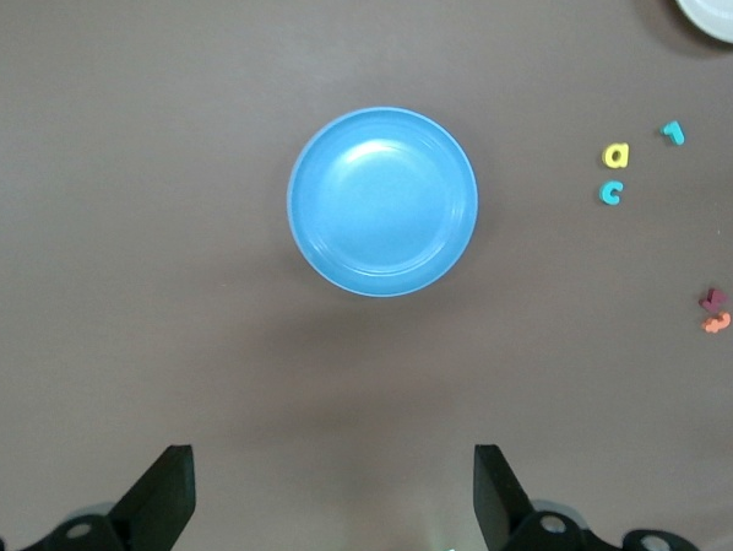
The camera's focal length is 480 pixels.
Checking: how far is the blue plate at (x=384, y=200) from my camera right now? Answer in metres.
Around 0.512 metres.
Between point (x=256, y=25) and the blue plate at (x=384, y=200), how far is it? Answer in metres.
My estimate is 0.216 metres.
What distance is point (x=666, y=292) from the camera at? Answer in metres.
Looks like 0.559 metres.
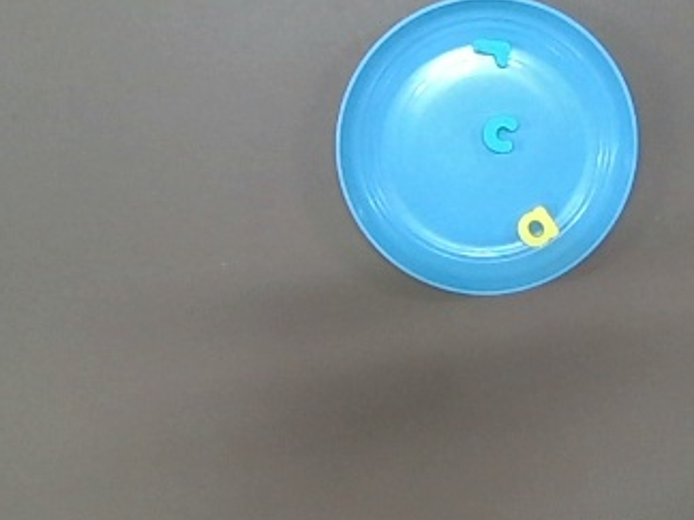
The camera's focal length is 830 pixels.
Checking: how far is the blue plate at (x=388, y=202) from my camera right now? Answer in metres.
Around 0.564 metres.
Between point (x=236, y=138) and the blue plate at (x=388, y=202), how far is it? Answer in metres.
My estimate is 0.114 metres.
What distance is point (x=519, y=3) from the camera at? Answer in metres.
Looks like 0.519 metres.
